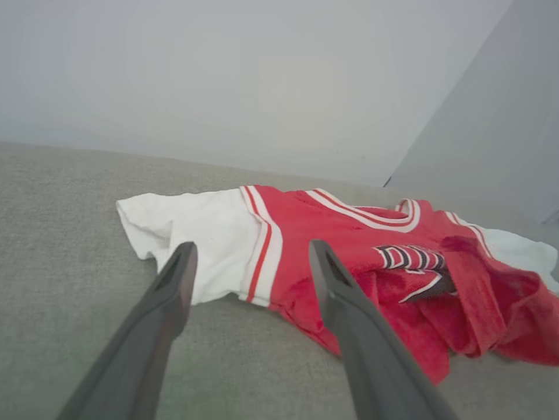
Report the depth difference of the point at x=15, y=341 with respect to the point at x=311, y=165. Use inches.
-17.8 inches.
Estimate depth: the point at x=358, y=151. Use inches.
24.1 inches.
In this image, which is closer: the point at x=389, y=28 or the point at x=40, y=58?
The point at x=40, y=58.
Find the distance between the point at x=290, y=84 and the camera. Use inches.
18.3 inches.
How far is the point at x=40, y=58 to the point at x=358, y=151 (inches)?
21.7 inches.
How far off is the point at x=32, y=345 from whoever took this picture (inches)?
5.7 inches.
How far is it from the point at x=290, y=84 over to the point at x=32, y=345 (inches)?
17.7 inches.
